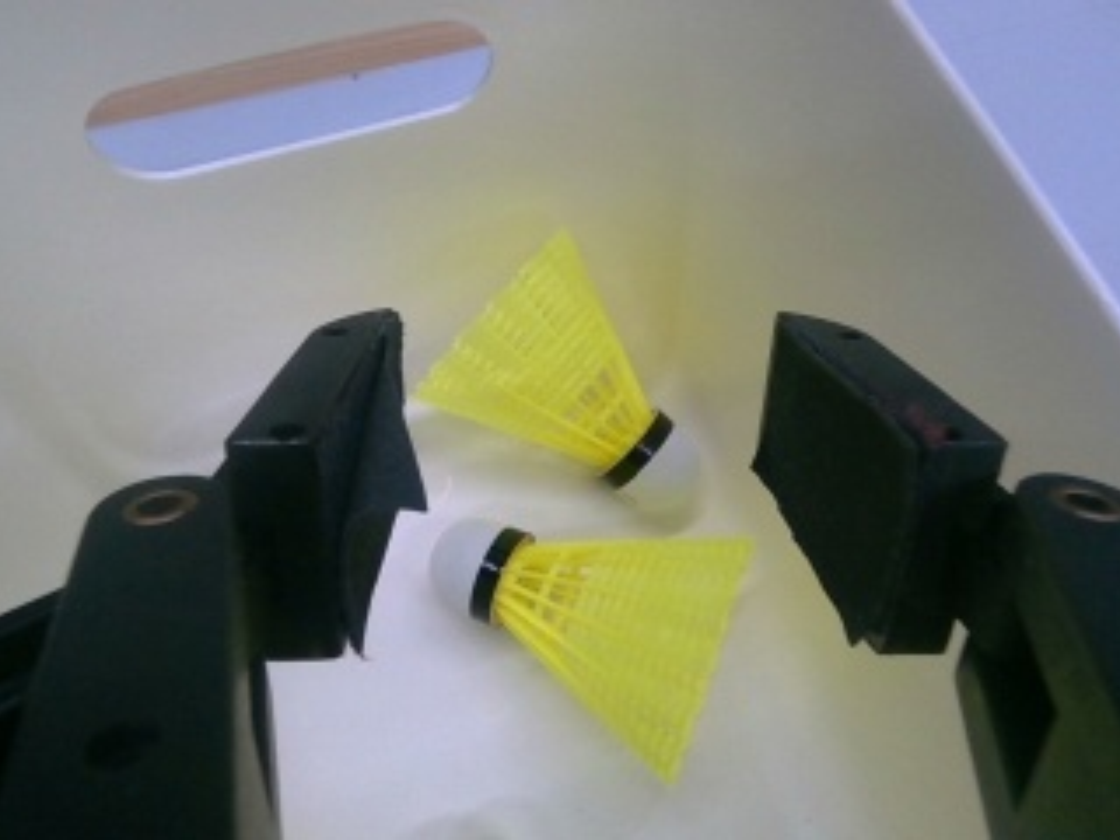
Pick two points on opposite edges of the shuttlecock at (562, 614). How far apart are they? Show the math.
Real size ≈ 8.0 cm
Edge pixels: (431, 573), (714, 663)
Size in pixels = sqrt((714 - 431)^2 + (663 - 573)^2) = 297 px
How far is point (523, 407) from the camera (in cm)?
20.5
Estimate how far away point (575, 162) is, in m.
0.193
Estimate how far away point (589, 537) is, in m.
0.230
